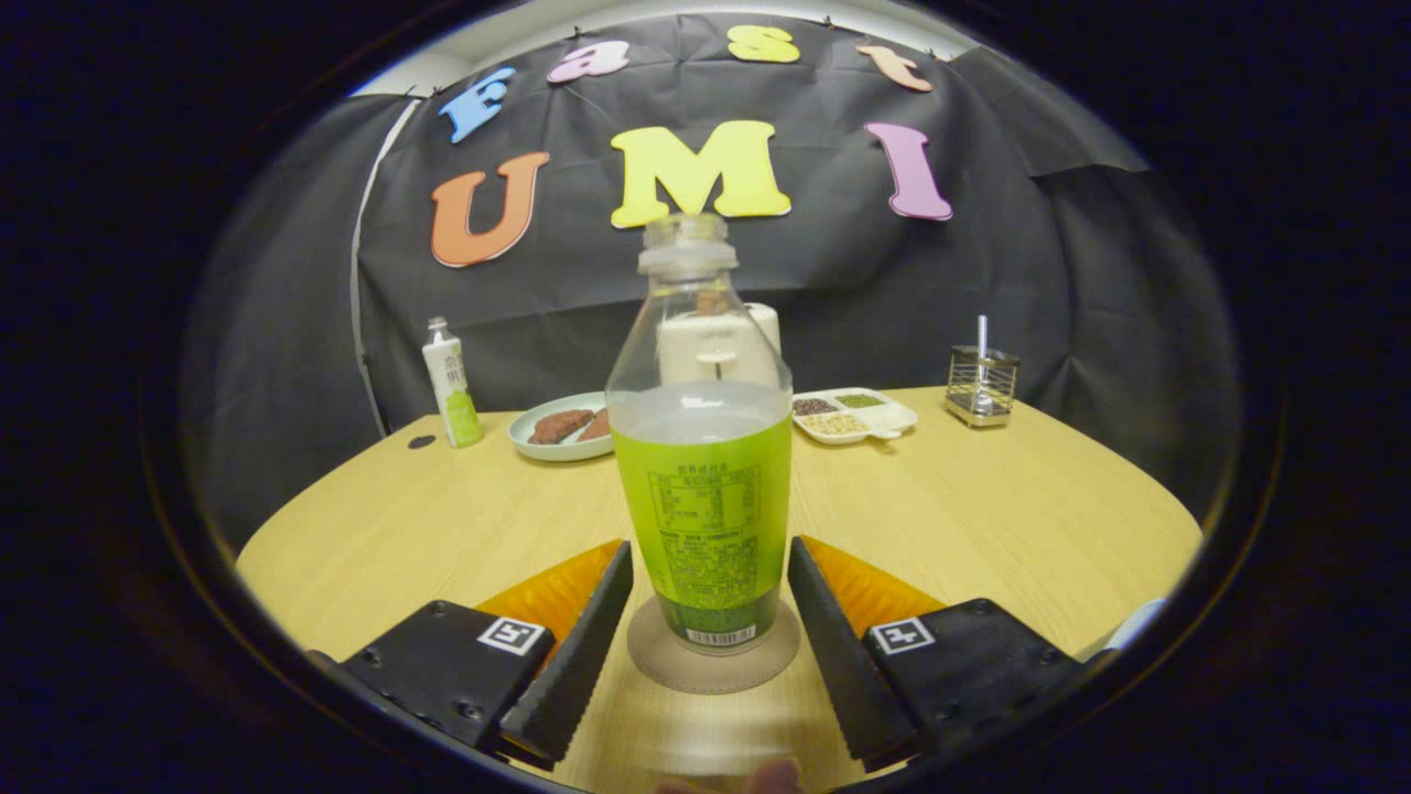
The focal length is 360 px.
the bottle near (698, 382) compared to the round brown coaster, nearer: bottle
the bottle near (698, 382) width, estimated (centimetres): 5.3
